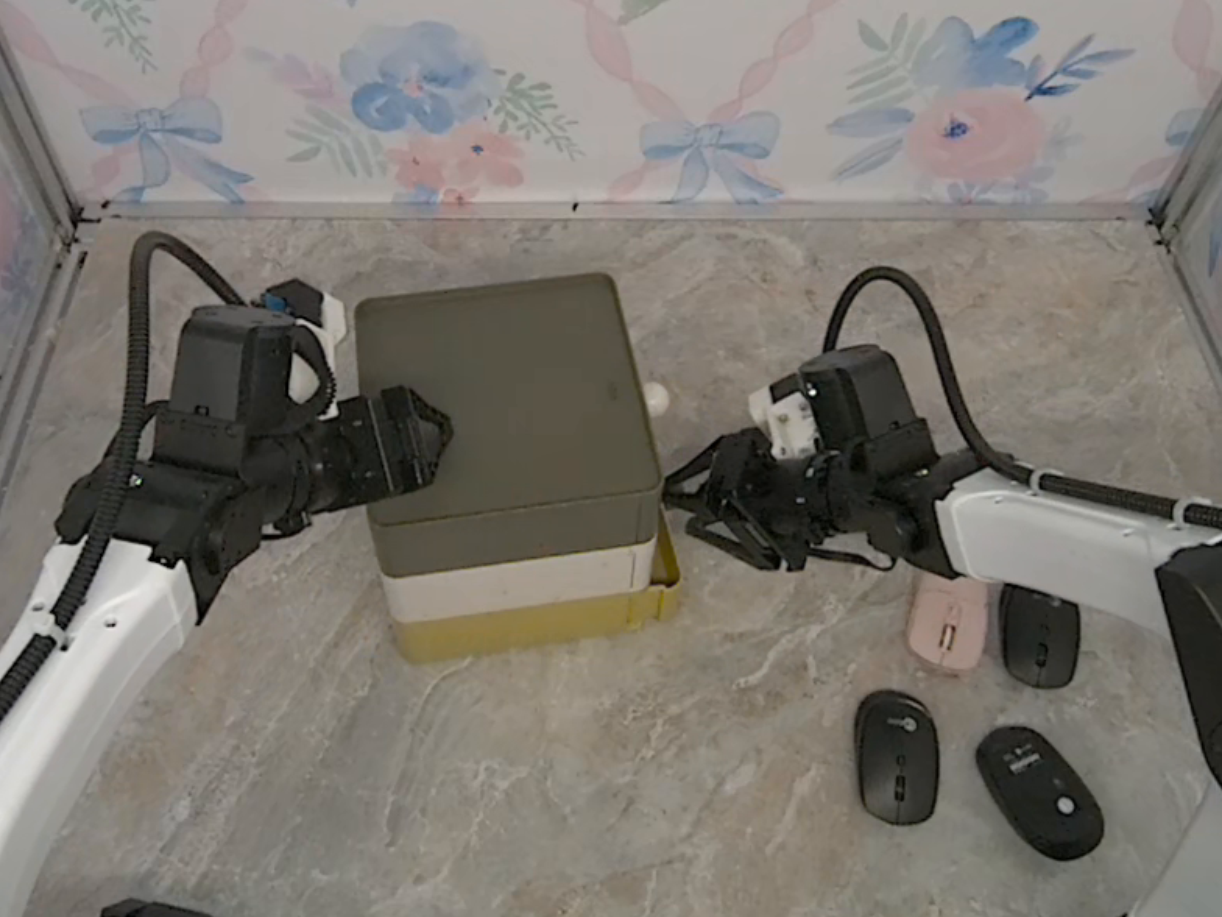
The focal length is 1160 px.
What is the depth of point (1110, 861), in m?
0.839
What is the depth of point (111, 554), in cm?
53.5
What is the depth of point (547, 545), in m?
0.800
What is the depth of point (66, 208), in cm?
124.8
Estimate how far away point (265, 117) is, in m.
1.187
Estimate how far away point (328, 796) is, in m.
0.862
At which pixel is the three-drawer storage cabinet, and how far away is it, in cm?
(541, 515), 77.3 cm
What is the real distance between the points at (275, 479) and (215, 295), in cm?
12.9
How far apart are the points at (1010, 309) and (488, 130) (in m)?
0.556
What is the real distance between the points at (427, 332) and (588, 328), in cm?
11.9
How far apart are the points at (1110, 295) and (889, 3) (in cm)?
37.8
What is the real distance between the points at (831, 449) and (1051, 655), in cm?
28.1
